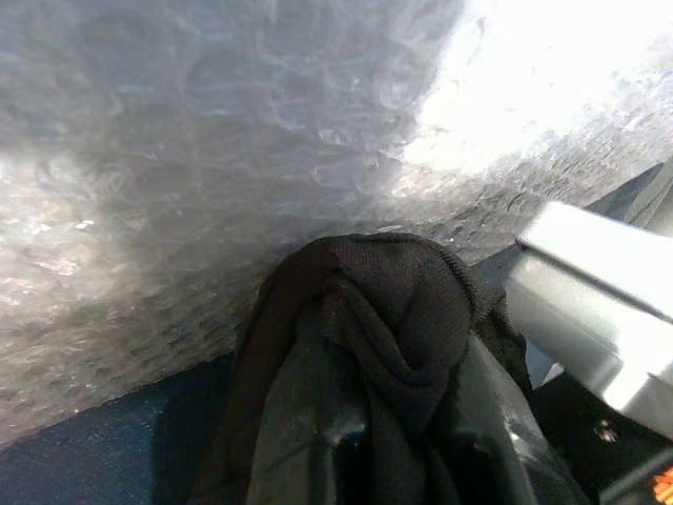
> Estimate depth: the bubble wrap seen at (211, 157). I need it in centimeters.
Roughly 6.4 centimetres
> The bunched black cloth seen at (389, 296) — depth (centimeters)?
Roughly 6.8 centimetres
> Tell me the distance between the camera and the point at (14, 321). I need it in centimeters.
Roughly 7.0 centimetres
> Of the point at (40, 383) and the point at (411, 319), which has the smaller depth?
The point at (411, 319)
